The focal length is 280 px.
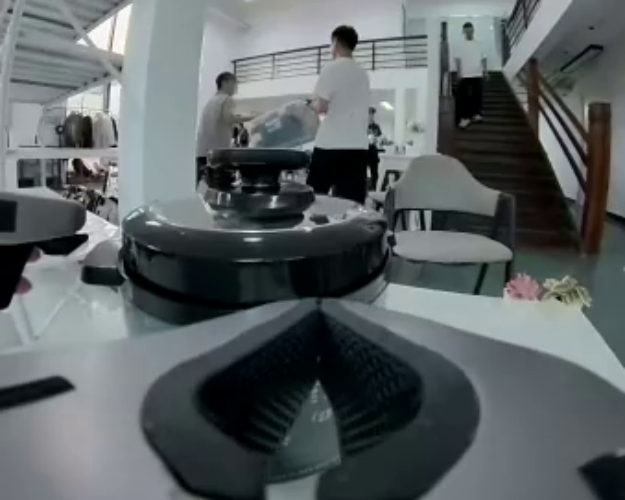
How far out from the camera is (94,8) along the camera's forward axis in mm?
942

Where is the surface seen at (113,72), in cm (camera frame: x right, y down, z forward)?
(-81.9, -64.6, 82.1)

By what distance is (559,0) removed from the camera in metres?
1.471

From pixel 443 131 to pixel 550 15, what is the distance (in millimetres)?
2206

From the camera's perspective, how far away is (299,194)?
9.64 inches

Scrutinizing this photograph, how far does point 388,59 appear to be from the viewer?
16.244 feet

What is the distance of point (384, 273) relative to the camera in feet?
0.720

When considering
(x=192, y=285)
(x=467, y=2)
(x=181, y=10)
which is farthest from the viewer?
(x=467, y=2)

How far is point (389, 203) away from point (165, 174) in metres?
0.859

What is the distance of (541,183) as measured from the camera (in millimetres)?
2433

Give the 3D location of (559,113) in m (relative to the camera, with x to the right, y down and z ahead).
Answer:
(3.077, -1.459, 2.416)

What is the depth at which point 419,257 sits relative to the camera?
908 millimetres

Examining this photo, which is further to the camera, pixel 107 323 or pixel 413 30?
pixel 413 30

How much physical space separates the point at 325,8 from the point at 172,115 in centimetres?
664.0

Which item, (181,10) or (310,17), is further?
(310,17)

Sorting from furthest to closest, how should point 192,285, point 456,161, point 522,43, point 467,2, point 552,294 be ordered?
point 467,2
point 522,43
point 456,161
point 552,294
point 192,285

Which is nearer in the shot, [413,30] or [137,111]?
[137,111]

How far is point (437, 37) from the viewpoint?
209.3 cm

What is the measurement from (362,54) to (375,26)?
0.734 m

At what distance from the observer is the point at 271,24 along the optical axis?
5593 millimetres

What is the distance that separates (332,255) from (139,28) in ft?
3.861

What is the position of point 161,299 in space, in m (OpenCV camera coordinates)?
(-0.094, 0.035, 0.170)

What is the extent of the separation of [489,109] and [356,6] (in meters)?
4.077
